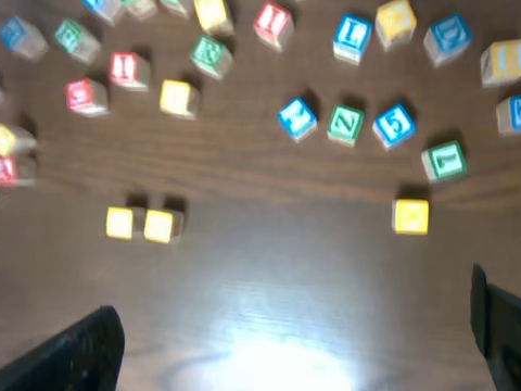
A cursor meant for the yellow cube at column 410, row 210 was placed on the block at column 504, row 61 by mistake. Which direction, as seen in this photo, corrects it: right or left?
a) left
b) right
a

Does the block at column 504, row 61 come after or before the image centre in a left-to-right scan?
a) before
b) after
b

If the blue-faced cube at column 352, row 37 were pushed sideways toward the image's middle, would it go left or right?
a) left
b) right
a

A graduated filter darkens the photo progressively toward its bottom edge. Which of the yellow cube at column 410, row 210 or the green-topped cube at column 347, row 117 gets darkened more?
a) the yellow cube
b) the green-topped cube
a

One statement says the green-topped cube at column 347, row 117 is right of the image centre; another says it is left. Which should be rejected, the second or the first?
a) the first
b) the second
b

